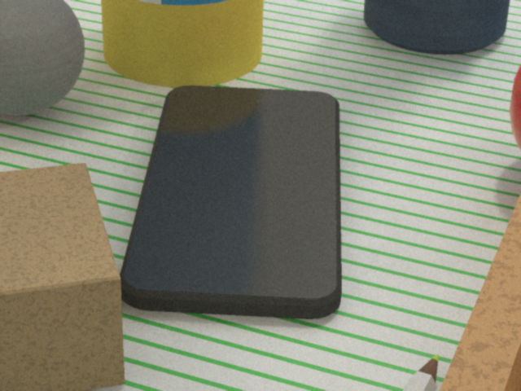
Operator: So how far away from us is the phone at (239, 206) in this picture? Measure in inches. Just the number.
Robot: 17.5
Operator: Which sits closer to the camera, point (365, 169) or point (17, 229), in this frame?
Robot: point (17, 229)
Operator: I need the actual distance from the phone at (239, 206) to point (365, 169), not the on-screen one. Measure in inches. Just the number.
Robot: 2.6
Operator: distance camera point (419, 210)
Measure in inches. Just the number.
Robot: 18.1
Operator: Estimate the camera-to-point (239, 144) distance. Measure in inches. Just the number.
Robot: 19.1
